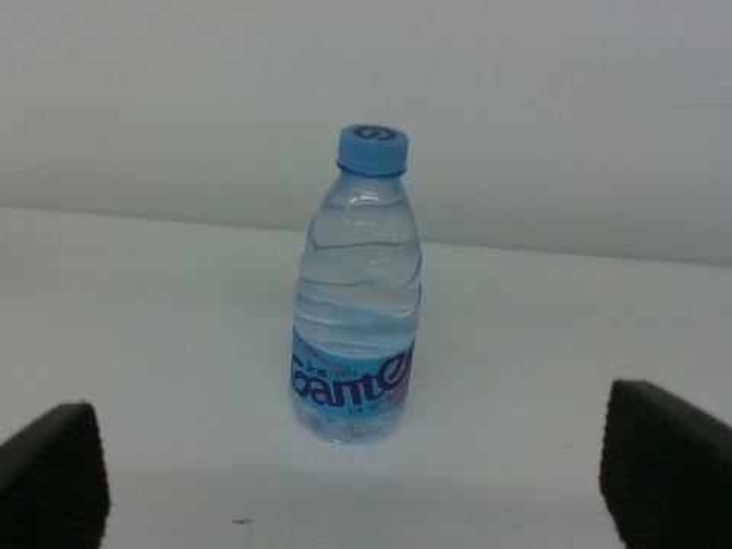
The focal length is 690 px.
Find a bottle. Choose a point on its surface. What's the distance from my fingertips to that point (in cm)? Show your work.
Where the fingertips would meet: at (361, 464), depth ≈ 11.9 cm
Bottle: at (357, 288), depth ≈ 32.9 cm
Ahead = object depth - fingertip depth = 32.9 - 11.9 = 21.0 cm
Right of the fingertips ≈ 1.1 cm
Down from the fingertips ≈ -2.7 cm
Total distance = √(ahead² + right² + down²) = √(21.0² + 1.1² + (-2.7)²) = 21.2 cm
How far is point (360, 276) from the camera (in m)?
0.326
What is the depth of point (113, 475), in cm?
34.7
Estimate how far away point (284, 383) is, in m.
0.424
